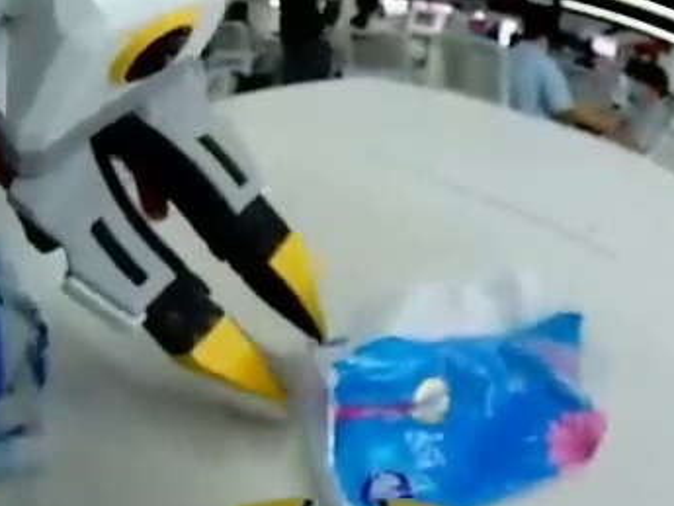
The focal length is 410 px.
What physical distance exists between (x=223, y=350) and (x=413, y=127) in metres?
0.545

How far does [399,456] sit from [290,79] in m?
3.452

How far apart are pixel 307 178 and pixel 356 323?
0.712 feet

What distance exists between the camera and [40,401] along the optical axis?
16.6 centimetres

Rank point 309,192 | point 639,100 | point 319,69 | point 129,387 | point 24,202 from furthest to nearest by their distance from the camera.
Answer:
point 319,69
point 639,100
point 309,192
point 129,387
point 24,202

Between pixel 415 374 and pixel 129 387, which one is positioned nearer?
pixel 415 374

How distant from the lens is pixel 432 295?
0.808 ft

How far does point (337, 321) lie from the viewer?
23.0cm

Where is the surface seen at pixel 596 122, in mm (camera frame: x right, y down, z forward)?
(1288, -713, 1724)

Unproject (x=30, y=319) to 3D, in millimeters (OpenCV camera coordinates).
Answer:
(-200, 35, 213)

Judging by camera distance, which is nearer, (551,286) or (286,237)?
(286,237)

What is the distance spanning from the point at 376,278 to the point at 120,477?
0.624 feet

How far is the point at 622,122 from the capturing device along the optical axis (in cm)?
165.8

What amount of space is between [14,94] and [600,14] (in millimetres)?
5860

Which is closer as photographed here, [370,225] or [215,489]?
[215,489]

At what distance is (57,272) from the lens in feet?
0.880

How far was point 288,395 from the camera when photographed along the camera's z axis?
0.173 m

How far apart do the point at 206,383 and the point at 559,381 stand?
16.7cm

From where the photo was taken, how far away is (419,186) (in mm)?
403

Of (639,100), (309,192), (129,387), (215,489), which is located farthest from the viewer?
(639,100)

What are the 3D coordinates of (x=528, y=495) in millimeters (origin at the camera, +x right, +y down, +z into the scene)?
(81, 98, 138)

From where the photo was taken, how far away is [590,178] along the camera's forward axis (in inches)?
19.61

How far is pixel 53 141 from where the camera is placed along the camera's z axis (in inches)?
3.64
